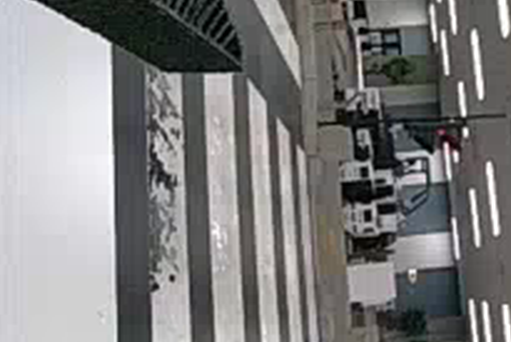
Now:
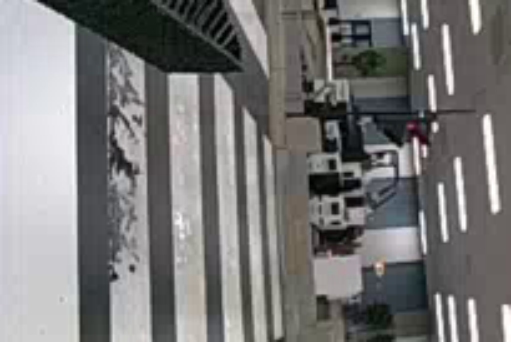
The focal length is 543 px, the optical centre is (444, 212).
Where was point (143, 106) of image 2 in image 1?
[180, 118]
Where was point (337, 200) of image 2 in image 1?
[370, 208]
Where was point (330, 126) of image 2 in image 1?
[361, 133]
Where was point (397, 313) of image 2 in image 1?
[431, 319]
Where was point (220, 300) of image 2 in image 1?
[257, 309]
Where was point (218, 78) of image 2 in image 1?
[251, 89]
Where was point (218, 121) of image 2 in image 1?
[252, 131]
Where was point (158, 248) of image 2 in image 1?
[196, 258]
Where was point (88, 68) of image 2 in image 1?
[125, 82]
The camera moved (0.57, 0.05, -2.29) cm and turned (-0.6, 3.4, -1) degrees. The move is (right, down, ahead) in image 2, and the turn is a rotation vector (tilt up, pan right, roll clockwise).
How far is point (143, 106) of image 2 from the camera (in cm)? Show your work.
In image 1: (180, 118)
Lens distortion: small
With the camera's turn undone = (180, 118) rotated by (0.6, -3.4, 1) degrees = (140, 104)
Parallax in x = 140 - 143 = -3 px, too small to triangulate
Depth ~ 272.4 cm
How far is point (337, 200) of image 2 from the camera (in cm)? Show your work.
In image 1: (370, 208)
Lens distortion: small
With the camera's turn undone = (370, 208) rotated by (0.6, -3.4, 1) degrees = (337, 201)
Parallax in y = 201 - 200 = 1 px, too small to triangulate
Depth ~ 936.4 cm
